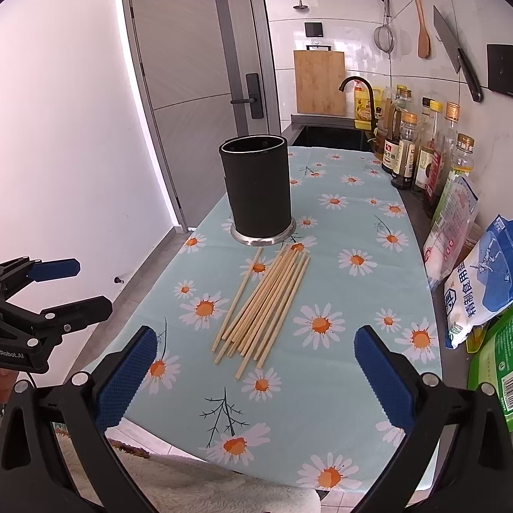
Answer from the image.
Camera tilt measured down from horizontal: 41°
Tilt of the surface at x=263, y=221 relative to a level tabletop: 89°
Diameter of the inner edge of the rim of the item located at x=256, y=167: 0.098 meters
